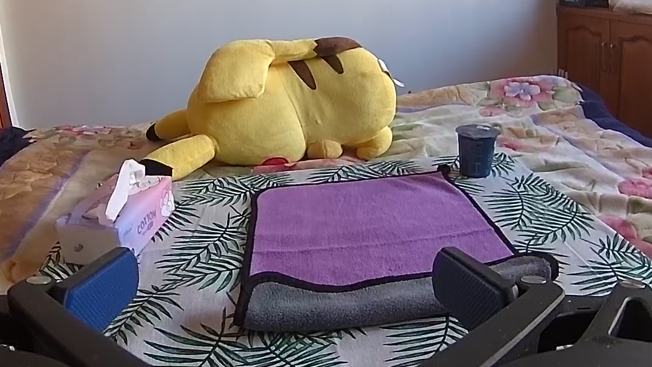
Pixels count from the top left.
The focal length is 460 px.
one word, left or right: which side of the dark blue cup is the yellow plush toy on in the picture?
left
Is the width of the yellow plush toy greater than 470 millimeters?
no
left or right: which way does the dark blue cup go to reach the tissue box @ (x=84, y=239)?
left
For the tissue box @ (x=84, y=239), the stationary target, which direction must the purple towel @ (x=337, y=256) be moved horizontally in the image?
left
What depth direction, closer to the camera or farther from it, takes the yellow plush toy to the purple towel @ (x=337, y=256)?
closer
